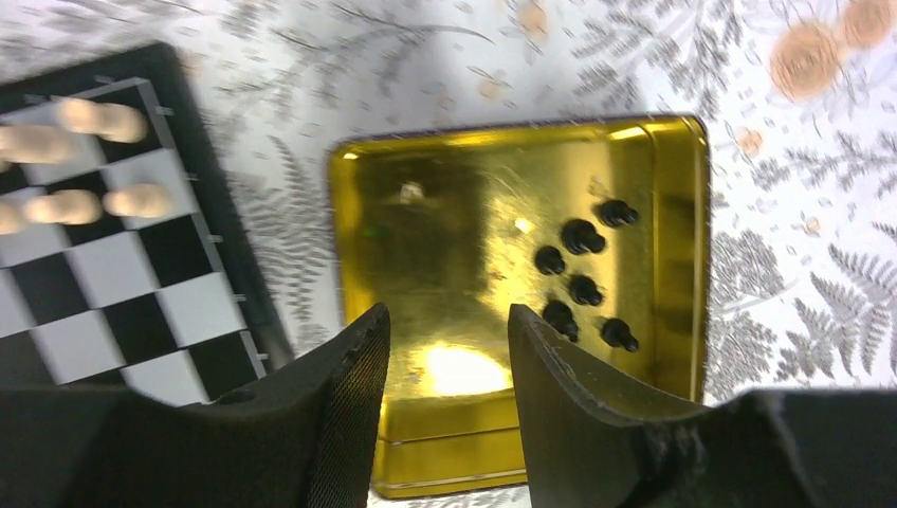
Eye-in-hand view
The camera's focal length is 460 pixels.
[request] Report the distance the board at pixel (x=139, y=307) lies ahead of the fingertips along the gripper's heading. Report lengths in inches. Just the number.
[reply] 1.8
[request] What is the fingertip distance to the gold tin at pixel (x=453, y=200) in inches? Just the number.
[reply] 4.2
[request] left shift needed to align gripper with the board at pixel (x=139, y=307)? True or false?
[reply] True.
